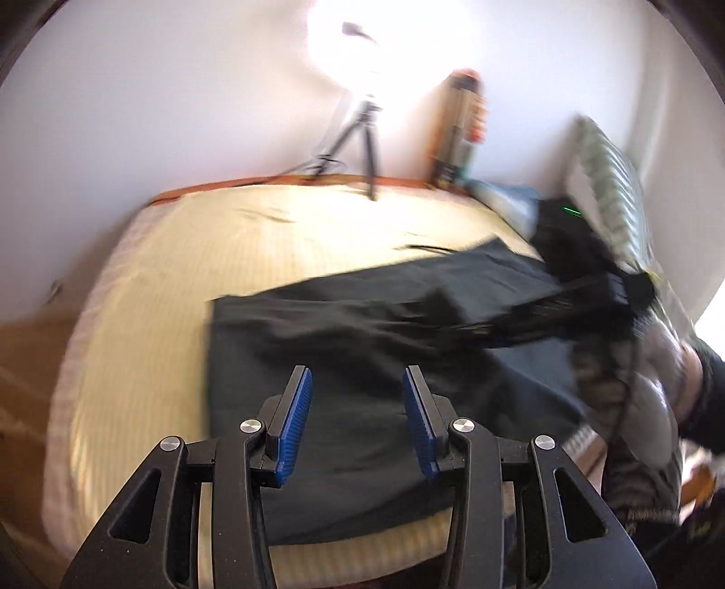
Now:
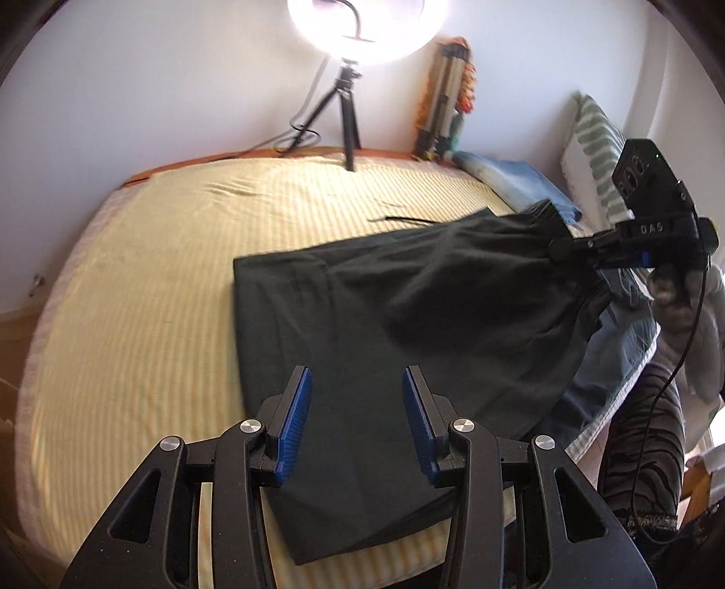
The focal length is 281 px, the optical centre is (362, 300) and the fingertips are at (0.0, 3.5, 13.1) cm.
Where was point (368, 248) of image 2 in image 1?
[392, 273]
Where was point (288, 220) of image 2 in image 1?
[322, 246]
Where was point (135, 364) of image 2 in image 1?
[186, 373]
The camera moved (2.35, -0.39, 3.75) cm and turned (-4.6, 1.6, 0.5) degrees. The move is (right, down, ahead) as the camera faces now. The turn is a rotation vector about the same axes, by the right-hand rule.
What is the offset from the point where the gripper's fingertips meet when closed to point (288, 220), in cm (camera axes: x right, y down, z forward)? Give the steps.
Match in image 1: (322, 246)
Lens distortion: too large to triangulate
Estimated depth ≈ 30.8 cm
Right of the camera ≈ -8.6 cm
Down from the camera ≈ -9.2 cm
Offset = (right, down, depth) − fingertips = (-8.6, -9.2, 30.8) − (0.0, 3.5, 13.1) = (-8.6, -12.7, 17.7) cm
Would the fingertips close on that exact spot? no
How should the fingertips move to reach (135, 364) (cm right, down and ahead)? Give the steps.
Match in image 1: (186, 373)
Lens distortion: too large to triangulate
Estimated depth ≈ 16.0 cm
Right of the camera ≈ -17.6 cm
Down from the camera ≈ 5.0 cm
Offset = (right, down, depth) − fingertips = (-17.6, 5.0, 16.0) − (0.0, 3.5, 13.1) = (-17.6, 1.5, 2.9) cm
Would the fingertips close on that exact spot? no
